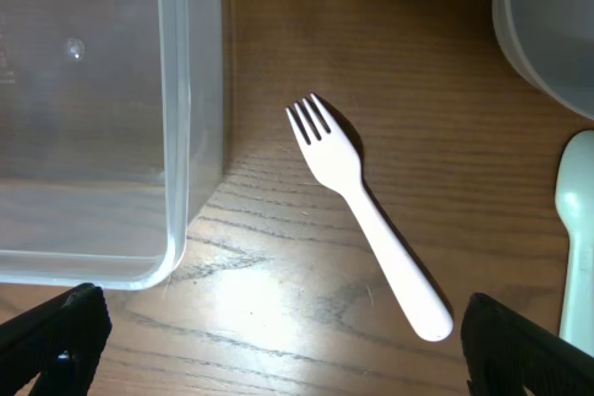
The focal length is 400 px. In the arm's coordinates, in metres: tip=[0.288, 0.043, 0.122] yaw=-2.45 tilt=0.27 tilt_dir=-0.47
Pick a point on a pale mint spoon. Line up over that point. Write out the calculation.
Pale mint spoon: at (592, 188)
Going straight down, the gripper lands at: (306, 194)
Gap right in the image: about 0.146 m
Gap up in the image: about 0.010 m
Image right, in the arm's axes = (cos(yaw), sin(yaw)) = (cos(-2.45), sin(-2.45)) = (-0.770, -0.638)
Image up, in the arm's axes = (-sin(yaw), cos(yaw)) = (0.638, -0.770)
Move = gap right * image right + gap up * image up = 0.146 * (-0.770, -0.638) + 0.010 * (0.638, -0.770) = (-0.106, -0.101) m
Goal = tip + move = (0.288, 0.043) + (-0.106, -0.101) = (0.182, -0.058) m
Distance to move = sqrt((-0.106)^2 + (-0.101)^2) = 0.146 m
Already lined up (within 0.02 m)? 0.146 >= 0.02, so no
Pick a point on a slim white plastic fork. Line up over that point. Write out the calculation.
Slim white plastic fork: at (330, 153)
Going straight down, the gripper lands at: (306, 194)
Gap right in the image: about 0.014 m
Gap up in the image: about 0.025 m
Image right, in the arm's axes = (cos(yaw), sin(yaw)) = (cos(-2.45), sin(-2.45)) = (-0.770, -0.638)
Image up, in the arm's axes = (-sin(yaw), cos(yaw)) = (0.638, -0.770)
Move = gap right * image right + gap up * image up = 0.014 * (-0.770, -0.638) + 0.025 * (0.638, -0.770) = (0.005, -0.028) m
Goal = tip + move = (0.288, 0.043) + (0.005, -0.028) = (0.293, 0.015) m
Distance to move = sqrt(0.005^2 + (-0.028)^2) = 0.028 m
Already lined up (within 0.02 m)? 0.028 >= 0.02, so no
